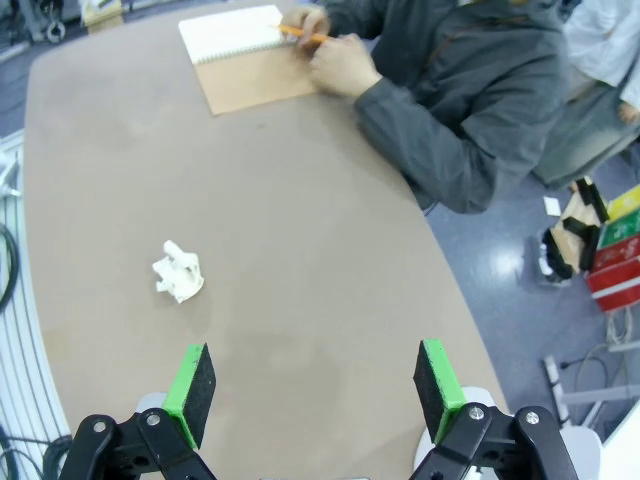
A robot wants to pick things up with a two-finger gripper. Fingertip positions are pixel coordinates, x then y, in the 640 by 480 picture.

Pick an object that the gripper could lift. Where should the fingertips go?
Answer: [[163, 304], [198, 248]]

